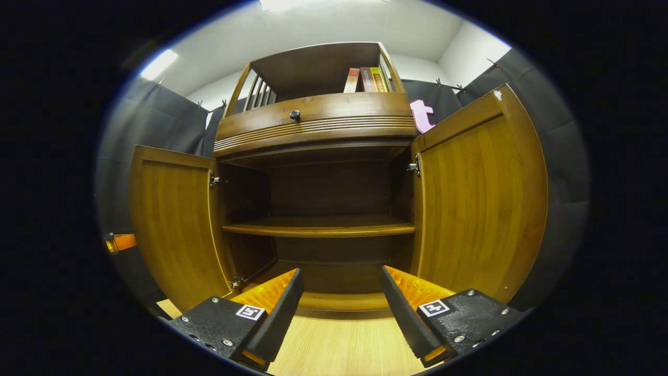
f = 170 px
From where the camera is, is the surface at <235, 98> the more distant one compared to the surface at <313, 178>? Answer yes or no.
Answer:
no
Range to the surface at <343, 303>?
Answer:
40 centimeters
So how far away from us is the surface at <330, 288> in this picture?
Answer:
50 centimeters
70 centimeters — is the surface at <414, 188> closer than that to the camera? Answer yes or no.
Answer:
yes
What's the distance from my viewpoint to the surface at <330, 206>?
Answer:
73 centimeters
